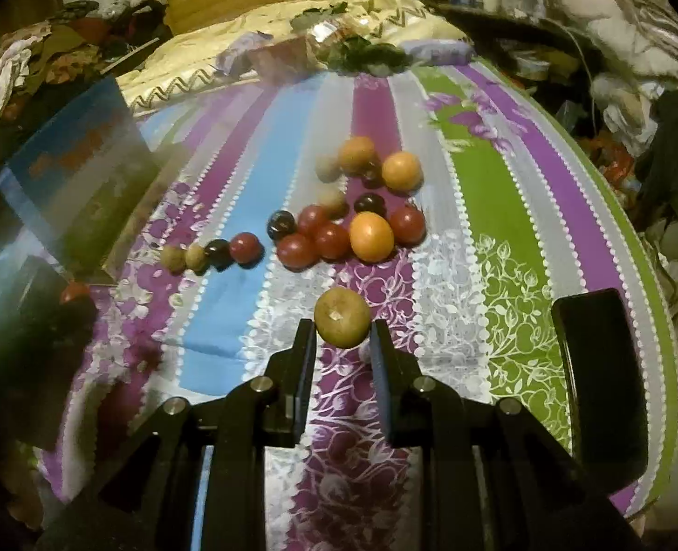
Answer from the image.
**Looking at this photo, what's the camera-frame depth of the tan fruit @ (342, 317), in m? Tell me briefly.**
It's roughly 0.115 m from the lens.

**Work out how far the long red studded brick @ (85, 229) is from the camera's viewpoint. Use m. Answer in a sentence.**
I'd need a view that shows the long red studded brick, and this one doesn't.

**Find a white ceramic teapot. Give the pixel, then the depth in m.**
This photo doesn't show any white ceramic teapot.

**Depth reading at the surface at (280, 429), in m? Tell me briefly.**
0.069 m.

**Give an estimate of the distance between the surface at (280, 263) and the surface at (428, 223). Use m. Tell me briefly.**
It's about 0.128 m.

